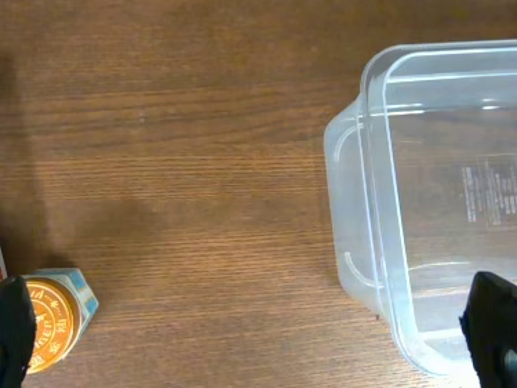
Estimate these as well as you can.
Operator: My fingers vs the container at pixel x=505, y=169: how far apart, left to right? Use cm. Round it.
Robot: 17 to the right
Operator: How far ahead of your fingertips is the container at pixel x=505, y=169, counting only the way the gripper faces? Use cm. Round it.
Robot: 19
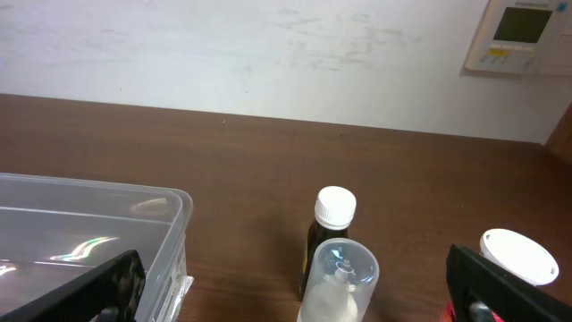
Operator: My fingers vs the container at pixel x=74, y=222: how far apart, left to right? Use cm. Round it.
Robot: 18 to the left
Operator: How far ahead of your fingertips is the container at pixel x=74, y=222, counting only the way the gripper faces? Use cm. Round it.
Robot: 13
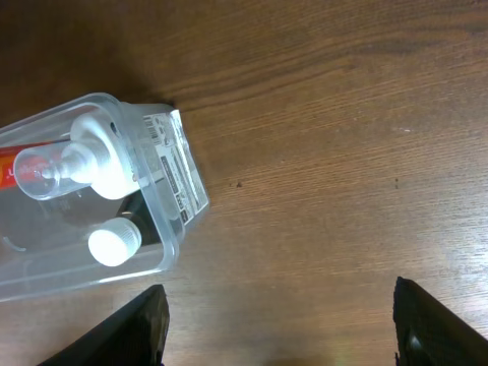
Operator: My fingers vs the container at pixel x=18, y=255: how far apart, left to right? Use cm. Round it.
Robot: 31 to the left
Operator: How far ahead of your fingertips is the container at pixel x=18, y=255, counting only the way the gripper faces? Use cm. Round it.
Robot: 26
